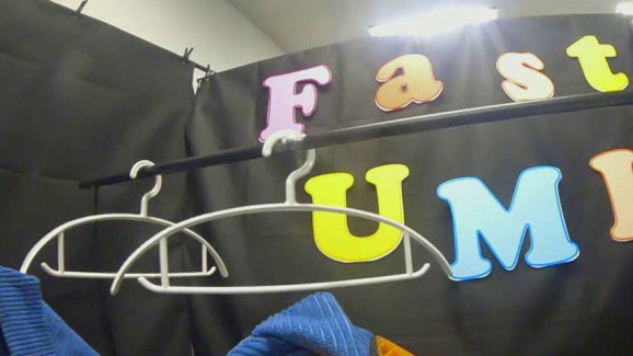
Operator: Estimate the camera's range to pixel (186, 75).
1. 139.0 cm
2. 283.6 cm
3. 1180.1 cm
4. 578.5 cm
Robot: 1
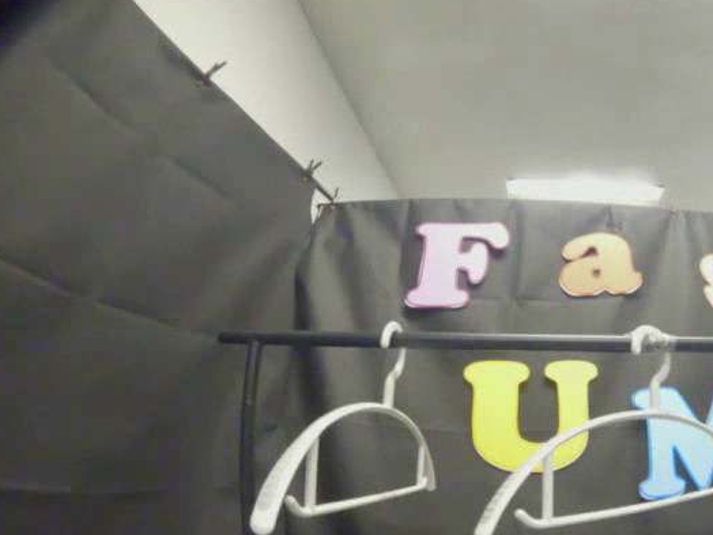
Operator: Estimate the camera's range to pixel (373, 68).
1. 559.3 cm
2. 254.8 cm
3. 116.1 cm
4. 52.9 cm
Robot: 2
